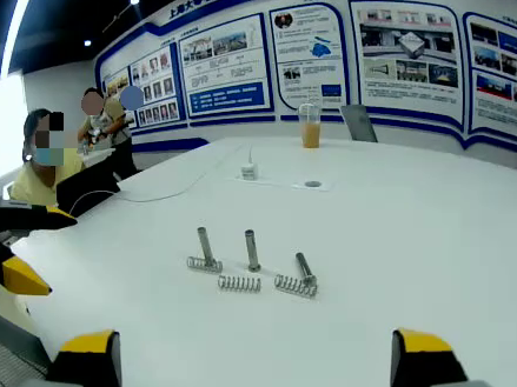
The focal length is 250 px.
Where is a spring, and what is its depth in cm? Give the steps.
Location: (289, 285)
Endpoints: (274, 280), (315, 291)
Apparent size = √((315 − 274)² + (291 − 280)²) = 42 px
True size ≈ 5.2 cm
Depth = focal length × true size / apparent size = 250 × 5.2 / 42 = 31.0 cm
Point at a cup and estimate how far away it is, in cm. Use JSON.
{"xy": [309, 114], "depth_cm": 86.0}
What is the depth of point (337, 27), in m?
1.591
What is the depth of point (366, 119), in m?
1.301
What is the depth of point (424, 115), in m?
1.614
